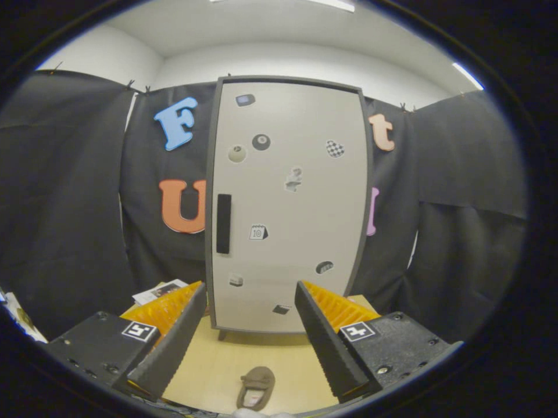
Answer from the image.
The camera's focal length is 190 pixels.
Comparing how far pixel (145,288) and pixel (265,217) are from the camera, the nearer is pixel (265,217).
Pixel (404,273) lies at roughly 105 cm from the camera.
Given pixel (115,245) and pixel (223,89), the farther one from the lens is pixel (115,245).
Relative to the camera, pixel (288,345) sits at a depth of 51 cm.
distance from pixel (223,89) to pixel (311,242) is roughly 49 cm
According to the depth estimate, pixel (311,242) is 43 cm from the camera.
